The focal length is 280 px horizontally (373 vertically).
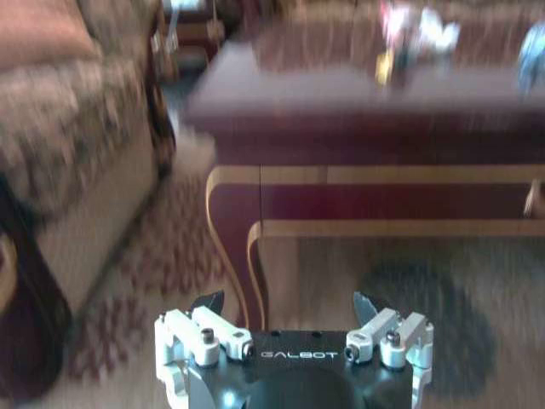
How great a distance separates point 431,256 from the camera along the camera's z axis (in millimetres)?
940

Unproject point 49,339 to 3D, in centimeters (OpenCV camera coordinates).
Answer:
(-54.0, 24.1, 64.7)

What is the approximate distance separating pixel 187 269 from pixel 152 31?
0.69 m

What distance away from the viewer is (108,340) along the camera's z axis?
2.549ft

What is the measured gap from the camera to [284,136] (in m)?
0.43

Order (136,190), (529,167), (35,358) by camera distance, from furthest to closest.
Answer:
(136,190)
(35,358)
(529,167)

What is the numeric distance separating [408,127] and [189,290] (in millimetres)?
741

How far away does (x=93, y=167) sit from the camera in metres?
0.74

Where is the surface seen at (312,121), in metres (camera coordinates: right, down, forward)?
(0.054, -0.094, 0.416)

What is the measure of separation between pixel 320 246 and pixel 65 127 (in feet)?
2.54

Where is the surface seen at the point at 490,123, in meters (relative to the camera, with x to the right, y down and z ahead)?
(0.308, -0.087, 0.396)

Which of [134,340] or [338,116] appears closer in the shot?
[338,116]

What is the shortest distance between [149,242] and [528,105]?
106.3 centimetres

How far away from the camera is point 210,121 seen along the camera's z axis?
16.97 inches

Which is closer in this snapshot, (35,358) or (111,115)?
(35,358)

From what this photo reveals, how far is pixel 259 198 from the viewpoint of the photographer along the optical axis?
512 millimetres

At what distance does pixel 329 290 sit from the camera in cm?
86.6

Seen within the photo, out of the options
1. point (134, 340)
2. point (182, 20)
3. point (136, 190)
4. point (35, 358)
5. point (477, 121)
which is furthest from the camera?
point (182, 20)

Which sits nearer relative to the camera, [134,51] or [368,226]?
[368,226]

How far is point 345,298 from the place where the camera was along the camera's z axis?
0.85 metres

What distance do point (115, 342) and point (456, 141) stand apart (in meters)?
0.89

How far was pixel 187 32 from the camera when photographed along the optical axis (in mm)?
1632

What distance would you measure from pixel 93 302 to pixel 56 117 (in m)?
0.45
